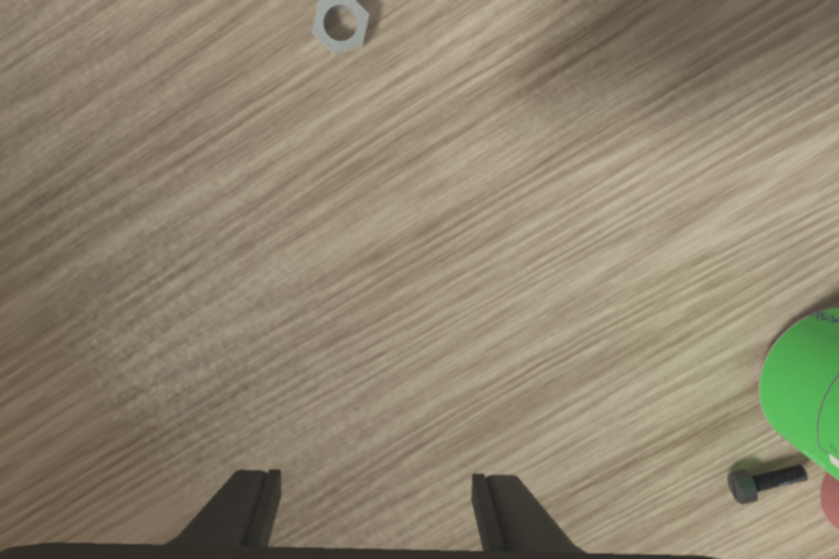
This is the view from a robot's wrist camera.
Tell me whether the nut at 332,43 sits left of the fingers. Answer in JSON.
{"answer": true}
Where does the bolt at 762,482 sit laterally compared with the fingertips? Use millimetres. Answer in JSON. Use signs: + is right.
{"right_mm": 136}
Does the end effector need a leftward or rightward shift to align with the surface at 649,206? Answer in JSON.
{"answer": "right"}
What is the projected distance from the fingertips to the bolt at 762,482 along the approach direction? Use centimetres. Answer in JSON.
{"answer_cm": 11.3}
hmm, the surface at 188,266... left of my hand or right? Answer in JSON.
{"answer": "left"}
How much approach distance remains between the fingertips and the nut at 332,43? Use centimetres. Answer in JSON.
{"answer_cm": 11.3}
